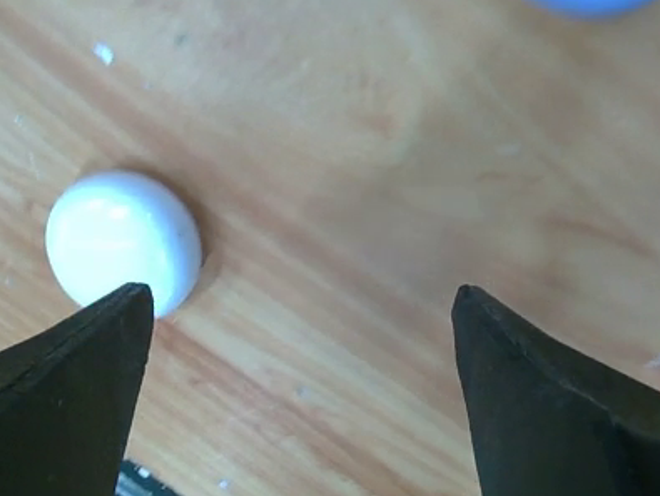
camera range to the white puck near (122, 239) - 195 millimeters.
camera range to the spot at (482, 394) - 128 millimeters.
camera range to the spot at (37, 24) - 192 millimeters.
camera range to the spot at (388, 29) - 171 millimeters.
camera range to the spot at (607, 52) - 162 millimeters.
